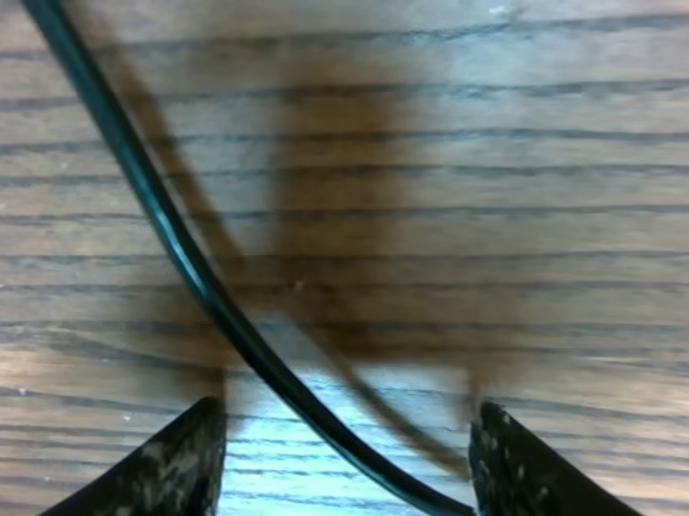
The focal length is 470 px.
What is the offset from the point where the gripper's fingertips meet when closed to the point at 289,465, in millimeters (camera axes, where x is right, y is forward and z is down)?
(-13, 10, 13)

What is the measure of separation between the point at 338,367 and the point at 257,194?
0.130 ft

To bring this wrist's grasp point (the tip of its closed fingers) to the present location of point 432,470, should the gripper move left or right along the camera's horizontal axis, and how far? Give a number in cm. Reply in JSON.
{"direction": "right", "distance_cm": 1.9}

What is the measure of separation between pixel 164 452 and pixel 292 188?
49 mm

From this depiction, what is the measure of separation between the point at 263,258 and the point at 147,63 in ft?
0.132

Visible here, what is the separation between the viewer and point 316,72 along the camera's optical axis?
0.270 feet

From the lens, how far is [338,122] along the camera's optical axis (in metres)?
0.085

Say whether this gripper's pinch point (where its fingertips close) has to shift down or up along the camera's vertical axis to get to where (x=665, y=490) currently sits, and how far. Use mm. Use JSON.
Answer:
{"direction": "down", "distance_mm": 22}

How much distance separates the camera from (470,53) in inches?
3.21

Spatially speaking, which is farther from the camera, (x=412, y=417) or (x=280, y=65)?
(x=412, y=417)

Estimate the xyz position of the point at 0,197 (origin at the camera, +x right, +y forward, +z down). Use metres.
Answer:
(-0.064, 0.088, -0.011)

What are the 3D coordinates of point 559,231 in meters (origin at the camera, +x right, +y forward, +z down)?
(0.042, 0.091, -0.005)

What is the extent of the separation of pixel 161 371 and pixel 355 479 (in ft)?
0.163

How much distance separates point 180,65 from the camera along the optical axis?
0.268 ft

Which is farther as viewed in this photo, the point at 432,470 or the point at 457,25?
the point at 432,470

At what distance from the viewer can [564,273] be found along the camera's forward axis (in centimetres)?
9.3

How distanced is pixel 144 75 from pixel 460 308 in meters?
0.074

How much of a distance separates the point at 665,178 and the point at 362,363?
0.070m

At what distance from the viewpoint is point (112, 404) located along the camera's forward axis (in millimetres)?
100

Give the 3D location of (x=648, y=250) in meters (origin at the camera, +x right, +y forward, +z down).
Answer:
(0.061, 0.092, -0.002)

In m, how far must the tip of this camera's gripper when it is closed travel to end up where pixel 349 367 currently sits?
0.011

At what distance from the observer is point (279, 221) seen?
0.090m

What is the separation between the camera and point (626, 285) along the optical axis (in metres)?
0.094

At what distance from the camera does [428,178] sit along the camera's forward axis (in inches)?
3.45
